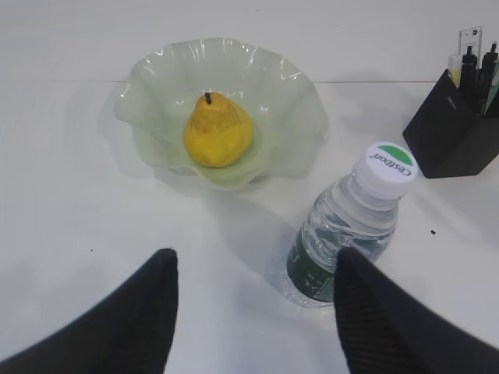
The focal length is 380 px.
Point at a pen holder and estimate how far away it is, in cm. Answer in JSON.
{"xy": [453, 142], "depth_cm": 40.7}
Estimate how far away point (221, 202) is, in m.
0.394
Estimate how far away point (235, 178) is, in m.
0.404
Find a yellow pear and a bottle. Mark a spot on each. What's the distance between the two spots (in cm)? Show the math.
Yellow pear: at (219, 130), depth ≈ 36.9 cm
Bottle: at (354, 213), depth ≈ 24.1 cm
Offset across the image ≈ 11.6 cm
Depth offset = 36.9 - 24.1 = 12.8 cm
Total distance = √(offset across the image² + depth offset²) = √(11.6² + 12.8²) = 17.3 cm
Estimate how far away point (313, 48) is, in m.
0.576
